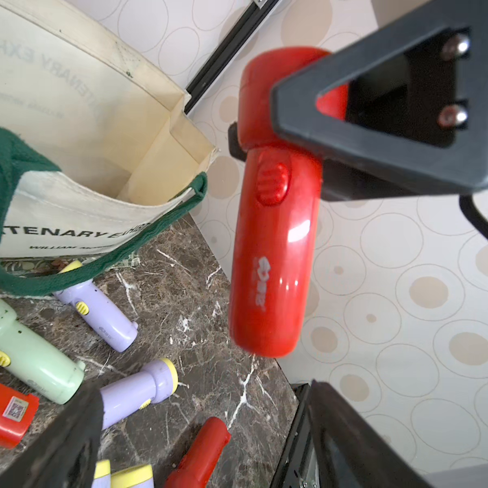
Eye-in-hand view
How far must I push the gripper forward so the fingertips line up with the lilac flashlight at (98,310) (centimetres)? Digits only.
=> 20.0
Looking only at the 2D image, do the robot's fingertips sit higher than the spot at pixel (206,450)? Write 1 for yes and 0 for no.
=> 1
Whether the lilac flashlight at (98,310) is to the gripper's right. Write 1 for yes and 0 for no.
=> 0
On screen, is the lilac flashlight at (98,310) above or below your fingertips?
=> above
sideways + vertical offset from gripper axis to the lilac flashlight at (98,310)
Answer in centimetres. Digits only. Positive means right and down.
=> [-12.9, 13.0]
